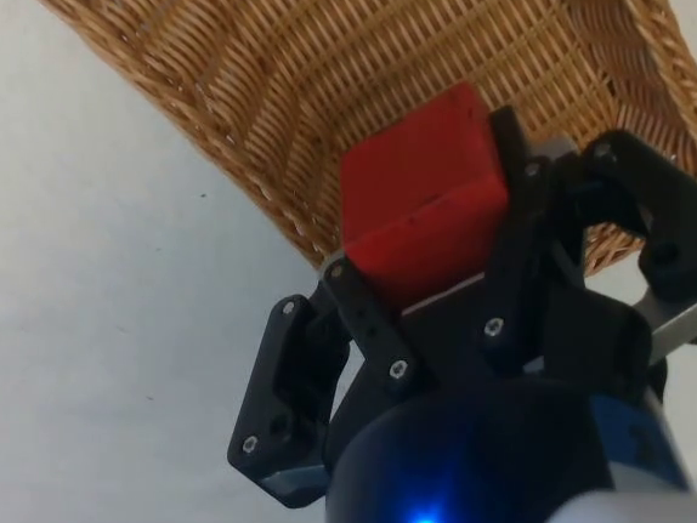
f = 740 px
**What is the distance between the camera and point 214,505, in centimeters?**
61.0 centimeters

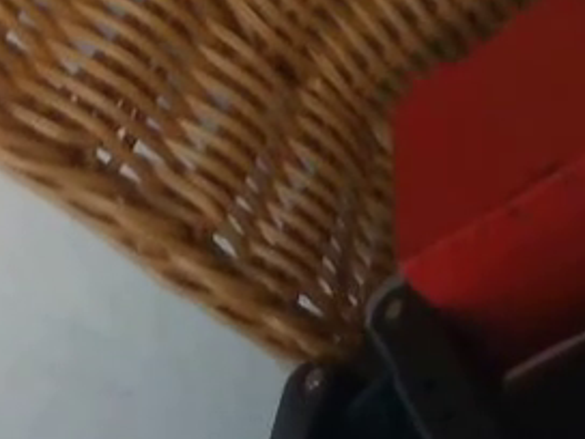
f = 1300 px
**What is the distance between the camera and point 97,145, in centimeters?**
26.5 centimeters

